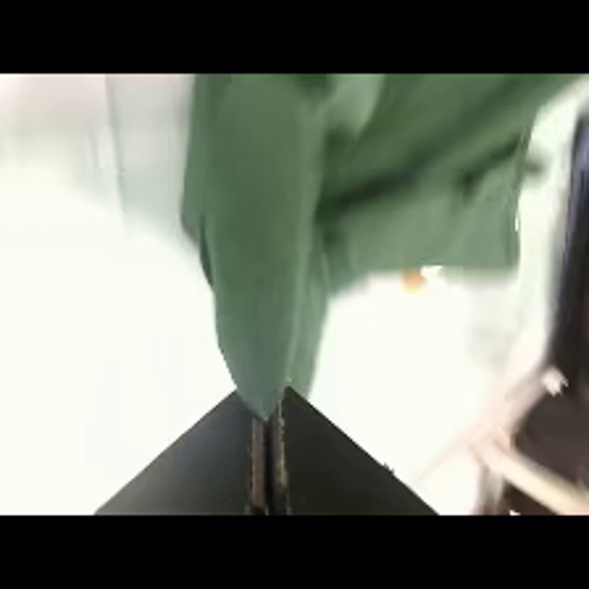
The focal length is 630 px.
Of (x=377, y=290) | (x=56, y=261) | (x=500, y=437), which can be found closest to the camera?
(x=56, y=261)

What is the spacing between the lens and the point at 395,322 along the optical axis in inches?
17.03

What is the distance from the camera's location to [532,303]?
2.027 ft

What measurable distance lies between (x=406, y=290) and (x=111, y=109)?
25.0 cm

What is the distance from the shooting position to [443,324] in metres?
0.49

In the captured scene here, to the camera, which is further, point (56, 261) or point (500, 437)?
point (500, 437)

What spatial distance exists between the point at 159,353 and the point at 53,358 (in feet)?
0.17

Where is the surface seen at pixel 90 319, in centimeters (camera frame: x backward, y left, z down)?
(-25.6, 7.4, 0.6)

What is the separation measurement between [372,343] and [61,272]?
0.23m

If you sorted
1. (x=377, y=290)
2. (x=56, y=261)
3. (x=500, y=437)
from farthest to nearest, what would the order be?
(x=500, y=437) → (x=377, y=290) → (x=56, y=261)

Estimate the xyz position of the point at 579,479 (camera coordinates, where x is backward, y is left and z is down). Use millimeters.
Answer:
(-594, -287, 165)

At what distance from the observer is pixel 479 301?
0.53 m

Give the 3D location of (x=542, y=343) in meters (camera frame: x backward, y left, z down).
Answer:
(-0.666, -0.283, 0.041)

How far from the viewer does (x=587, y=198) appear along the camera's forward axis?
25.19 inches

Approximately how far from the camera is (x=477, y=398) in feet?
1.86

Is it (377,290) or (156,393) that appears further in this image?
(377,290)

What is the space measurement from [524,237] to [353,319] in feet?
0.84

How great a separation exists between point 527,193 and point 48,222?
442 millimetres

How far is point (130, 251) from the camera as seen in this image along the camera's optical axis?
264 millimetres

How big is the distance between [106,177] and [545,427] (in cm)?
54.0

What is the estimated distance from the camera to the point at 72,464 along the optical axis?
0.859 feet

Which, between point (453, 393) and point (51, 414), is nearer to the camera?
point (51, 414)

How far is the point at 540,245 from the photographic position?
0.60 meters
